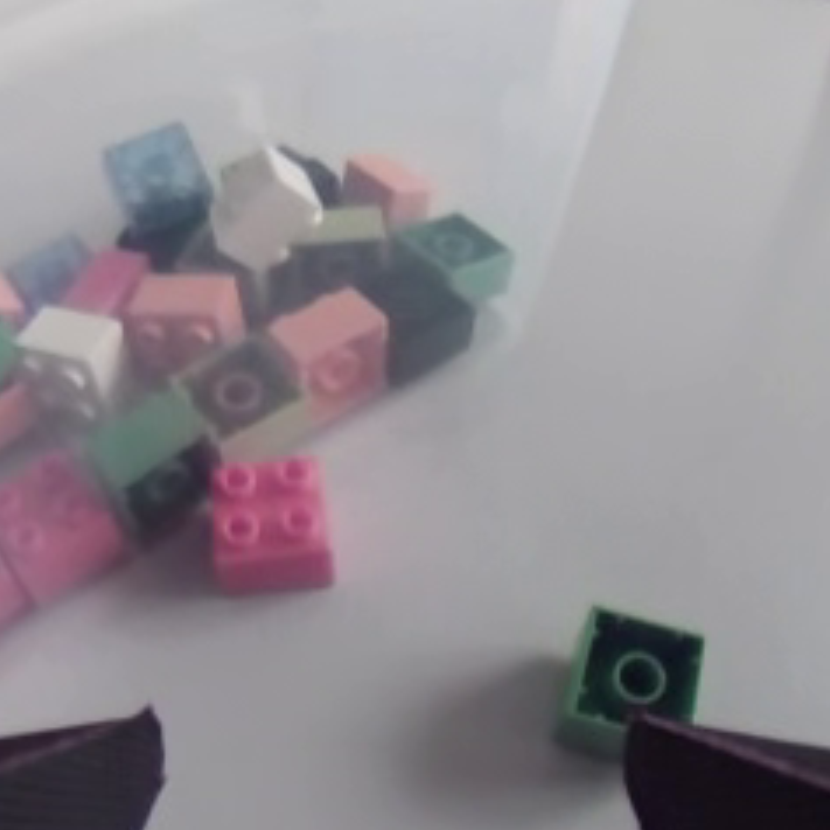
how wide the pink brick at [271, 520] is?
3.0cm

The green brick at [639, 660] from the pink brick at [271, 520], distance?
10.2cm

